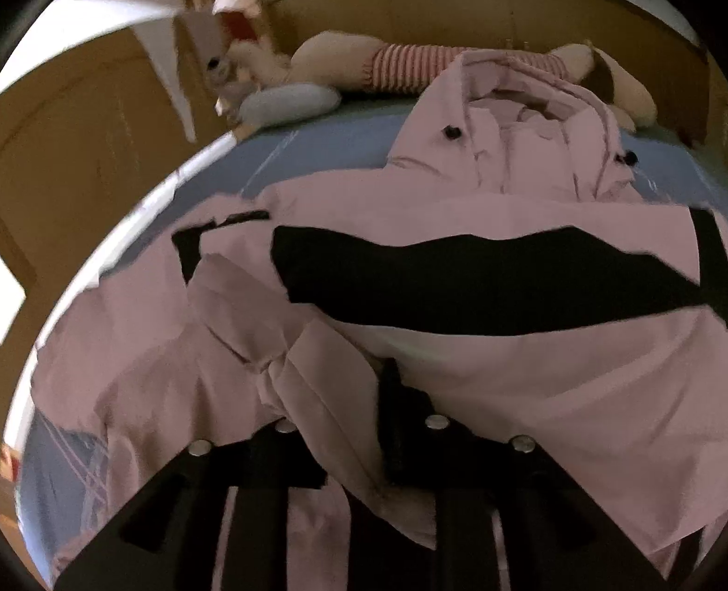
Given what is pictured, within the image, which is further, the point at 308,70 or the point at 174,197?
the point at 308,70

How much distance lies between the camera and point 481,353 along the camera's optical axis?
0.346ft

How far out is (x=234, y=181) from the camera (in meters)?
0.38

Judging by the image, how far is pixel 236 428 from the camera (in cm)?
11.3

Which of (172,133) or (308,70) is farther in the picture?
(308,70)

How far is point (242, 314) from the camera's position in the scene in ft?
0.35

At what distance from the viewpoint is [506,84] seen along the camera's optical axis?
30.8 cm

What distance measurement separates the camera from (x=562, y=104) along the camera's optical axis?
23.4 centimetres

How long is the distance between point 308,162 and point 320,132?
0.15 m

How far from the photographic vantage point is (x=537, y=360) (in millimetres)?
98

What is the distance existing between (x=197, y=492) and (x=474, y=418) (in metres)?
0.10

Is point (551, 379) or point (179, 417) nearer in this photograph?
point (551, 379)

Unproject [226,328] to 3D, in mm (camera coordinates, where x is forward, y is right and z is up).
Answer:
(107, -56, -14)

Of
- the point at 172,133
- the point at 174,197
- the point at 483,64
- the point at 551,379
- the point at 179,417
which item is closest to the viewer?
the point at 551,379

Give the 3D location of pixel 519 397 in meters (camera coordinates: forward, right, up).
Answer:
(0.097, 0.062, -0.041)

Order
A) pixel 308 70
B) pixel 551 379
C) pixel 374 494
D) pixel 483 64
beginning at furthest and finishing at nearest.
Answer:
pixel 308 70, pixel 483 64, pixel 551 379, pixel 374 494

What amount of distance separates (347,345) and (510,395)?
0.07m

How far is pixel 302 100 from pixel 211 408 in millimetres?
684

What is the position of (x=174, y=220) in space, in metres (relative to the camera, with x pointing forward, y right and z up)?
(0.337, -0.273, 0.108)

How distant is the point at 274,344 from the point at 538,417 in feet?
0.36

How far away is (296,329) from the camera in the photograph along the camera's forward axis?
109 millimetres

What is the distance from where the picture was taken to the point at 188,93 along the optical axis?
18.51 inches

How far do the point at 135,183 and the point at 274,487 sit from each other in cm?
65.3
